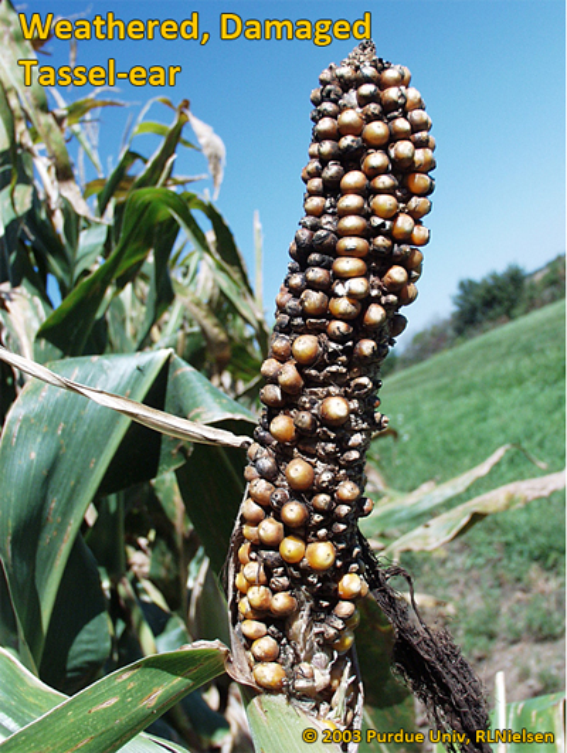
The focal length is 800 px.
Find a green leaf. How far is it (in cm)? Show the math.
Location: (118, 264)
Edges: (55, 345), (169, 192)
Size in the image = sqrt((169 - 55)^2 + (345 - 192)^2) = 191 px
True size ≈ 17.0 cm
Distance from the camera = focal length * true size / size in the image = 800 * 17.0 / 191 = 71.2 cm
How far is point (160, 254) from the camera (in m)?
0.788
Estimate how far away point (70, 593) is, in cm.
60.6
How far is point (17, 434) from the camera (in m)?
0.559
